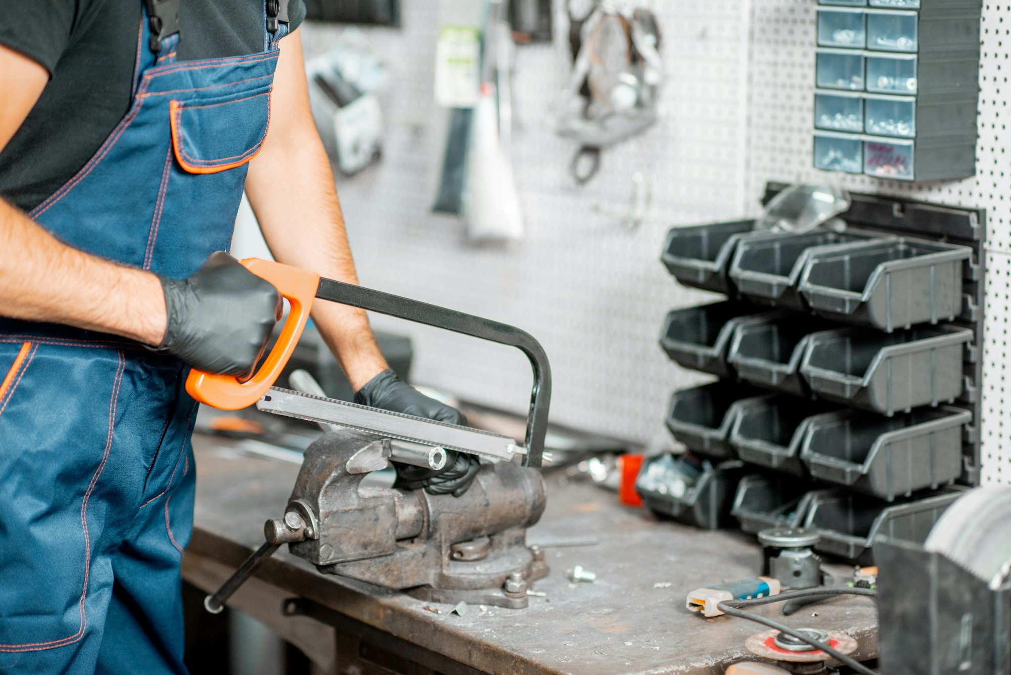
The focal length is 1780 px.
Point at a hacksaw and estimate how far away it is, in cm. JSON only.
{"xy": [368, 415], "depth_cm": 194.1}
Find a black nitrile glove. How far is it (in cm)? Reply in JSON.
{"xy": [219, 316], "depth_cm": 176.3}
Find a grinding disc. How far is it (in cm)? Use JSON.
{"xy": [778, 654], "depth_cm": 179.1}
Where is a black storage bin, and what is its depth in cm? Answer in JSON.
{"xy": [885, 449], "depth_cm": 206.7}
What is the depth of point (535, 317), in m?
2.827
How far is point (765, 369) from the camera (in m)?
2.137
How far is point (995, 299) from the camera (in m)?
2.144
